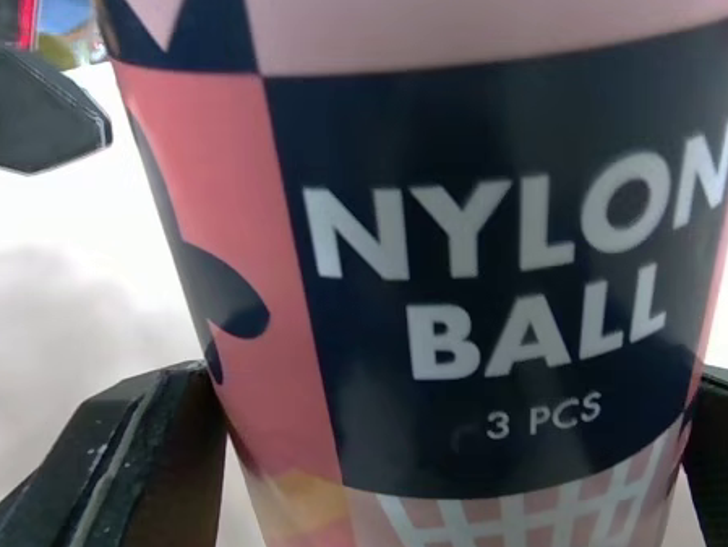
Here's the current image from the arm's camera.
nearer the camera, point [26, 322] or point [208, 292] - Point [208, 292]
sensor-to-point [475, 505] distance - 60 millimetres
point [158, 478] camera distance - 64 millimetres
point [192, 276] camera range - 62 millimetres
d(point [709, 516], point [475, 505]) - 38 millimetres
point [101, 442] camera range - 66 millimetres
depth to point [709, 516] - 77 millimetres
